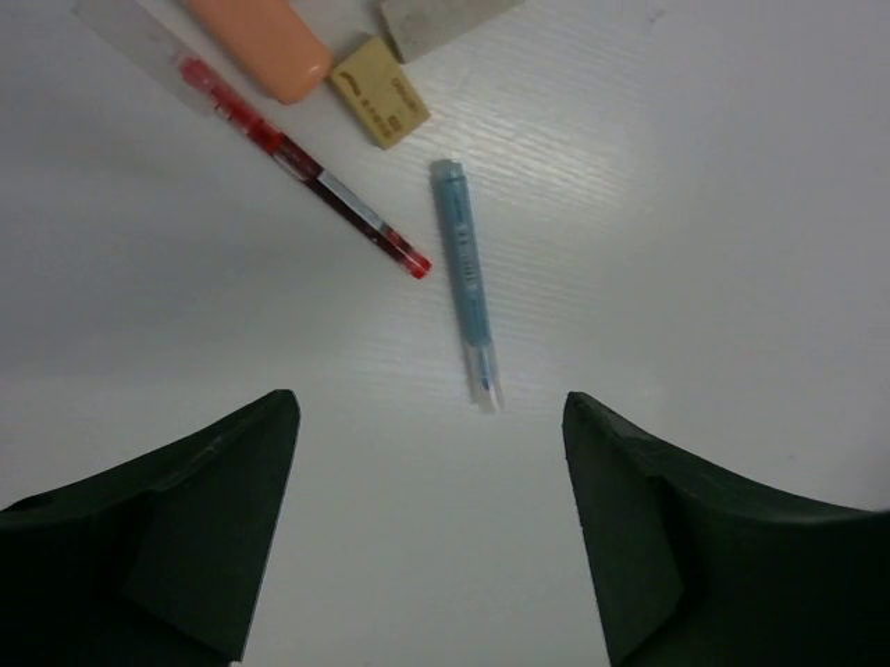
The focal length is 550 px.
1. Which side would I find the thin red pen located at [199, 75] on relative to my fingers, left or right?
From what I can see, left.
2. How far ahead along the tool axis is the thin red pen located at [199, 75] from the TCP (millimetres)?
Approximately 96 millimetres.
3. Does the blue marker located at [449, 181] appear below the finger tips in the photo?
No.
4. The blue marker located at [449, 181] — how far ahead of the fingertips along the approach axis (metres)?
Looks like 0.10 metres.
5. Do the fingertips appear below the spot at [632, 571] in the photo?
No.
